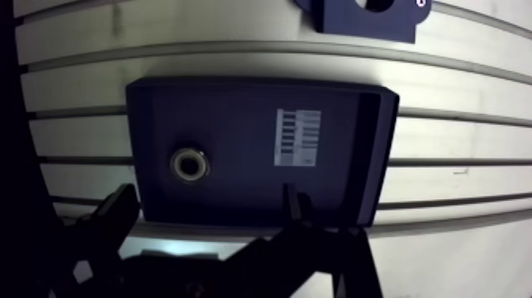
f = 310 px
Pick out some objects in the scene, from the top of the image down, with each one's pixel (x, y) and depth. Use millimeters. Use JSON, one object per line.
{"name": "dark blue plastic bracket", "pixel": [391, 20], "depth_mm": 194}
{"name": "dark blue plastic tray", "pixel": [234, 120], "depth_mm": 246}

